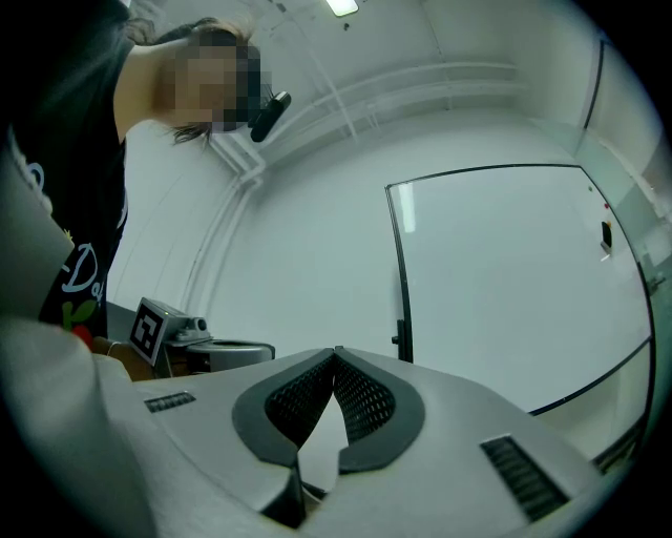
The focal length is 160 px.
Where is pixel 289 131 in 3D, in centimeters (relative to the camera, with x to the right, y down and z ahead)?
(-54.1, -153.8, 145.0)

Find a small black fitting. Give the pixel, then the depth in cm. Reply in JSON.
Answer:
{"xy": [399, 338], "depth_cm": 36.6}

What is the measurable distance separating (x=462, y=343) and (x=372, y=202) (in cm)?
95.3

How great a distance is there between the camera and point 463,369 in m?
0.274

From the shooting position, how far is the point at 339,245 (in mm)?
1006

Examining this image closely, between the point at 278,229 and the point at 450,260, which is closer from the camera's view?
the point at 450,260

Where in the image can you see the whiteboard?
(504, 294)

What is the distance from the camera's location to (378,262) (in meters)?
0.838

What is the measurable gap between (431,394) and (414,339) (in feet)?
1.127

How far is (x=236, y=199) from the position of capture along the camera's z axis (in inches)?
58.45

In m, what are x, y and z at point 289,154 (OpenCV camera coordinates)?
(-0.631, -1.488, 1.814)

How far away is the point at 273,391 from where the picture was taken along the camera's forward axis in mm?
63

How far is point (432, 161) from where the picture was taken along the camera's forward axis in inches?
36.89

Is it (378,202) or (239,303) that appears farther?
(239,303)

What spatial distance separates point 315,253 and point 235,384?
3.347 feet

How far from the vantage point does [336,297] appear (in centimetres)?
88.1

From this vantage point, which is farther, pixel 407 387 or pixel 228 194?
pixel 228 194

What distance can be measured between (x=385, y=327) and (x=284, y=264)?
2.759 ft

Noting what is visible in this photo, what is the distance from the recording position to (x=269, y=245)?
4.374 feet
